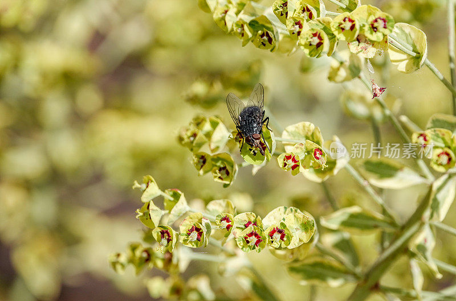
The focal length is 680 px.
Which is nearer to us in this shot, the leaf at (x=355, y=221) or the flower cluster at (x=209, y=226)?
Answer: flower cluster
Give me the longest visible dimension of the fly at (x=249, y=118). Report lengths in mm. Roughly is fine. Digits only.
Answer: 13
How wide is the leaf at (x=355, y=221), for grasping purposes? Report lengths in mm. Roughly is fine. Digits only.
Answer: 5
How much does the flower cluster at (x=209, y=226) measure along its longest side? Report lengths in mm. Roughly is fine. Digits only.
Answer: 31
Looking at the fly at (x=249, y=118), how wide is it? Report lengths in mm. Roughly is fine. Digits only.
Answer: 6
